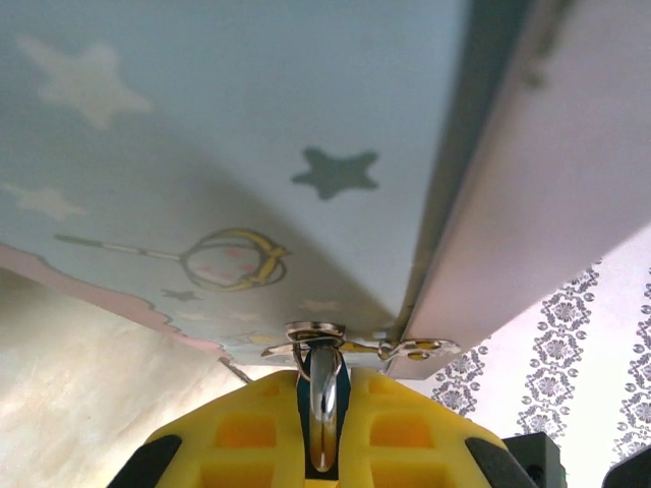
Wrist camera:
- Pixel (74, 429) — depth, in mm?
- 119 mm.
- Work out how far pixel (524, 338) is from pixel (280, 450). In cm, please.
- 67.2 cm.
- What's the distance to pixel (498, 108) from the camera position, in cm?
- 3.3 cm.
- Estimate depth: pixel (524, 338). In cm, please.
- 63.2 cm.
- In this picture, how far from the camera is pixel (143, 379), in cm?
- 14.9 cm.
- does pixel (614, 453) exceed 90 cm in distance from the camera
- Nope.
